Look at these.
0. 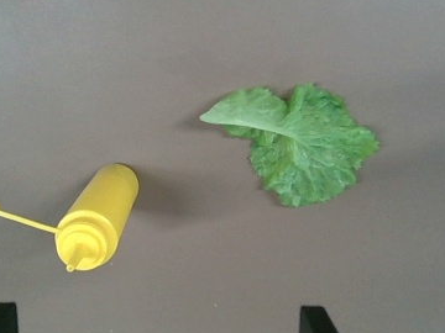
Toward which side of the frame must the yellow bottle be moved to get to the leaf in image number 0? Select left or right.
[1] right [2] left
[1]
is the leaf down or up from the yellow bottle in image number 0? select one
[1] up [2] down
[1]
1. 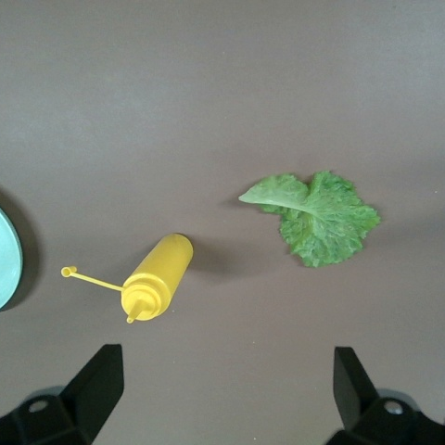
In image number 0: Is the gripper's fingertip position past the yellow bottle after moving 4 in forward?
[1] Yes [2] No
[2]
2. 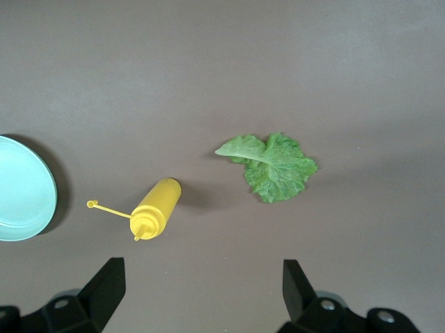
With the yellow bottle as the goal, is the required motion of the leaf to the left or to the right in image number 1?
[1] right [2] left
[2]
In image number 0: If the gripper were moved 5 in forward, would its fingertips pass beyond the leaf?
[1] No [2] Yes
[1]
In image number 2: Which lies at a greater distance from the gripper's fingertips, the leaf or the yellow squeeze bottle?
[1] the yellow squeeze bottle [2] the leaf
[2]
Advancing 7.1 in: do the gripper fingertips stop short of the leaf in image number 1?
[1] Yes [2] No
[1]
